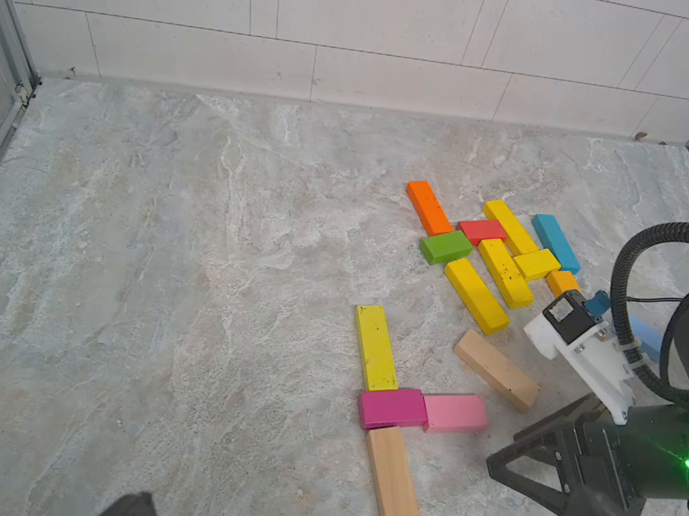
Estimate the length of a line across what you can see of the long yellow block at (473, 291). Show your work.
Real size ≈ 8.8 cm
Opposite edges: (453, 260), (499, 330)
Size in pixels = √((499 - 453)² + (330 - 260)²) = 84 px
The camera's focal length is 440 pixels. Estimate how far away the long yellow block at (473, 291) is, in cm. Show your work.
Depth = focal length · real size / size in pixels = 440 · 8.8 / 84 = 46.1 cm
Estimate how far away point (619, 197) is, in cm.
68.1
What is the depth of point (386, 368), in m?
0.41
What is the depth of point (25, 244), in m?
0.42
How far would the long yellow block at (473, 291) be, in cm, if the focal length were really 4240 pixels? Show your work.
Depth = focal length · real size / size in pixels = 4240 · 8.8 / 84 = 444.2 cm
